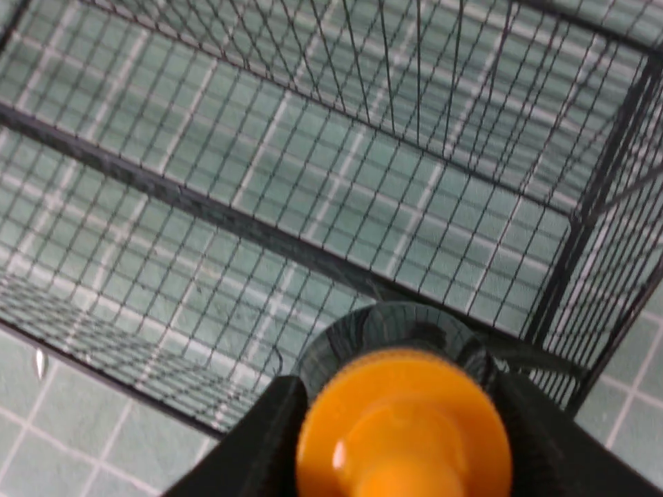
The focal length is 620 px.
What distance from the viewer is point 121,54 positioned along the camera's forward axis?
1.322 ft

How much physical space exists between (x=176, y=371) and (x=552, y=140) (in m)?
0.252

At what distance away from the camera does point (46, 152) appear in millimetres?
405

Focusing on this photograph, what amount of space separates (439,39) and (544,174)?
101 mm

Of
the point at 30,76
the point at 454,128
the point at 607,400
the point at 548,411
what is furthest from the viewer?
the point at 30,76

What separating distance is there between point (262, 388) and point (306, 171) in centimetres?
12.8

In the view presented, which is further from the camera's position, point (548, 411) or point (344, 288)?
point (344, 288)

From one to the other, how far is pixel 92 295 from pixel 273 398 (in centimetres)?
31.1

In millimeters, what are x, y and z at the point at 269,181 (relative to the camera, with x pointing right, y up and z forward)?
(-36, 40, 373)

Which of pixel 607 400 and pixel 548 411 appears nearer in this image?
pixel 548 411

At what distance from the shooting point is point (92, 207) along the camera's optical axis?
1.295 ft

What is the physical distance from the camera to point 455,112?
0.358m

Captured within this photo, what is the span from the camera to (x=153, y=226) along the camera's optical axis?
38.5 cm

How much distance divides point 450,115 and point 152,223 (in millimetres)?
187

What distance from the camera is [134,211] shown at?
389mm

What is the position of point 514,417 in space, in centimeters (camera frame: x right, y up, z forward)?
(2.8, -2.6, 9.5)

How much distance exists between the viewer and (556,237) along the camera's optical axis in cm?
33.2

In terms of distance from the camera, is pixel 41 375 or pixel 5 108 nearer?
pixel 5 108

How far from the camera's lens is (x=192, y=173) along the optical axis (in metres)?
0.382

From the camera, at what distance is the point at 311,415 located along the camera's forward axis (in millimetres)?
91

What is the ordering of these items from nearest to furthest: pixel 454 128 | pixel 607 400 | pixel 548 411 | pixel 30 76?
pixel 548 411
pixel 607 400
pixel 454 128
pixel 30 76

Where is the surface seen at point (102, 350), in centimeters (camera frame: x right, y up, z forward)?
(-13.5, -6.1, 38.3)

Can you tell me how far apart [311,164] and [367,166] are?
0.033 m
